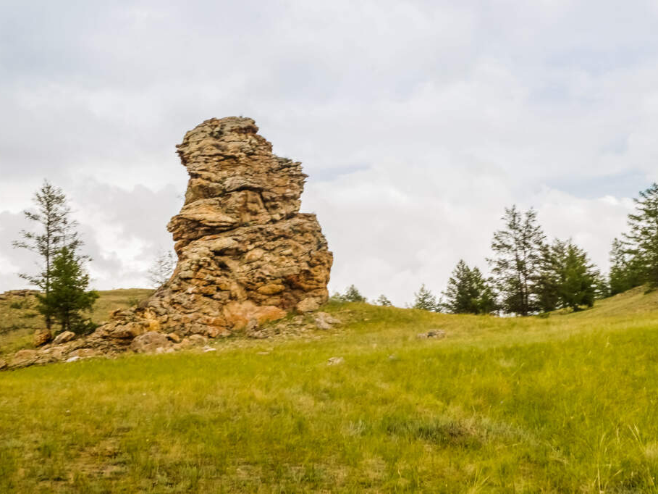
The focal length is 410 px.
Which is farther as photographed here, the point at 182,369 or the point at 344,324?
the point at 344,324

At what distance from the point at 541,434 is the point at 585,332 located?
1018cm

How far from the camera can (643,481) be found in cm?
508

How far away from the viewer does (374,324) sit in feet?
103

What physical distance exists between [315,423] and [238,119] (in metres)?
38.5

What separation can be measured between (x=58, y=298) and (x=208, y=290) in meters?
11.4

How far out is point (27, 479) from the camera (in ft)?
17.0

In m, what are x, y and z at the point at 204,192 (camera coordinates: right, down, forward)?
(-11.61, -5.08, 37.94)

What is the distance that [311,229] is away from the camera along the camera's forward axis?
123 ft

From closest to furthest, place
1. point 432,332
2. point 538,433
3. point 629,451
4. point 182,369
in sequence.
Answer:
point 629,451
point 538,433
point 182,369
point 432,332

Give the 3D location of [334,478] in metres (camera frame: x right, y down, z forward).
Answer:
(0.07, 3.04, 5.37)

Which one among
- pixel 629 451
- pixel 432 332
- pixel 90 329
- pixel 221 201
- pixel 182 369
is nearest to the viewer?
pixel 629 451

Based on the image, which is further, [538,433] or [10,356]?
[10,356]

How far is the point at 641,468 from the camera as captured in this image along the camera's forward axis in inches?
212

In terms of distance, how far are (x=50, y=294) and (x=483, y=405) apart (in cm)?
3352

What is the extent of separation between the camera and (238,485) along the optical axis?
16.7ft

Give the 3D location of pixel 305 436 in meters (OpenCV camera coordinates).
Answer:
(-0.41, 3.20, 6.89)

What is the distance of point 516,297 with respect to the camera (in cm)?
4768

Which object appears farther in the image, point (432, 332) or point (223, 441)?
point (432, 332)

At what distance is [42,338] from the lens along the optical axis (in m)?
29.0

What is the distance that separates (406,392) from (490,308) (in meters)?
47.3

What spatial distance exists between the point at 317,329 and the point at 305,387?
19.5m

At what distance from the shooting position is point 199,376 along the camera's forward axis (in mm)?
13776
